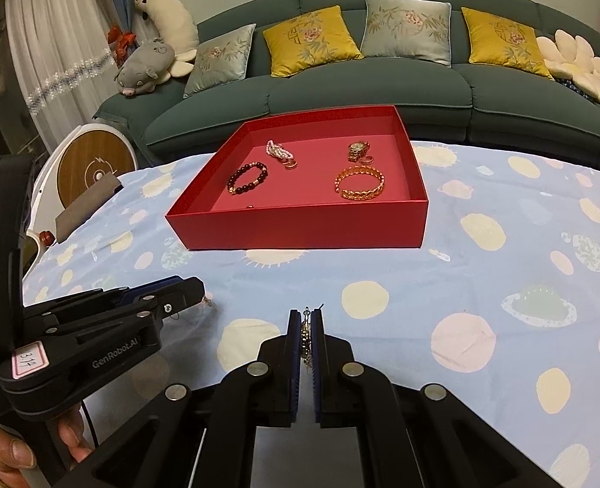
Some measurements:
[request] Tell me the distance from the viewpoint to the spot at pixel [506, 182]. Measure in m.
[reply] The camera is 0.240 meters from the spot at pixel [506, 182].
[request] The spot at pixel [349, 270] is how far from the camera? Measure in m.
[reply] It's 0.211 meters away.
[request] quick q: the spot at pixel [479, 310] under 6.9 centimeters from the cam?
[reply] nope
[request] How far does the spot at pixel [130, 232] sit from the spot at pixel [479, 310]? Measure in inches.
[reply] The distance is about 17.2 inches.
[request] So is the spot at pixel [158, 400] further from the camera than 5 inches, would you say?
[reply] nope
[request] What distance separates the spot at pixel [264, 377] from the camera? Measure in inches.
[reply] It's roughly 2.9 inches from the lens.
